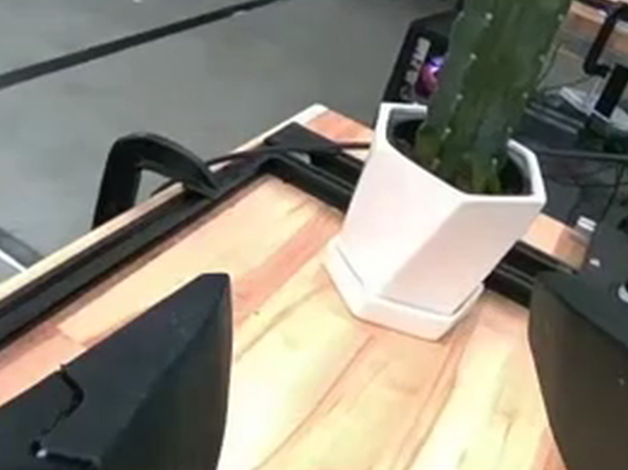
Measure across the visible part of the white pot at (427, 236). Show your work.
Real size ≈ 11.9 cm
Edges: (353, 198), (503, 253)
Size in pixels = √((503 - 353)² + (253 - 198)²) = 160 px
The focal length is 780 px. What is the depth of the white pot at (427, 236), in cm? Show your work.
Distance from the camera = focal length × real size / size in pixels = 780 × 11.9 / 160 = 58.0 cm
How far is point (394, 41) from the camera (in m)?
3.945
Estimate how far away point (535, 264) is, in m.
0.716
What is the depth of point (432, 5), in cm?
472.1
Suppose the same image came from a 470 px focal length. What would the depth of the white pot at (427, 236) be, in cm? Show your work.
Distance from the camera = focal length × real size / size in pixels = 470 × 11.9 / 160 = 35.0 cm
